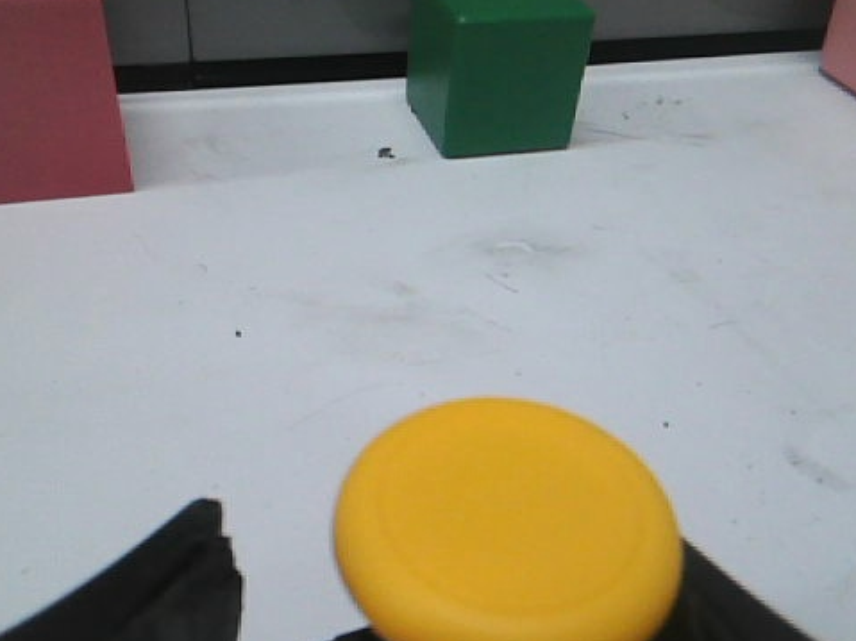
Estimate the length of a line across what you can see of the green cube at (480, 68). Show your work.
Real span ≈ 6.3 cm
Opposite edges: (408, 68), (583, 68)
Apparent span = 583 - 408 = 175 px
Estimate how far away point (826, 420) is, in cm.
22.1
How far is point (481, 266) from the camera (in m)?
0.259
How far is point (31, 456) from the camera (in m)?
0.190
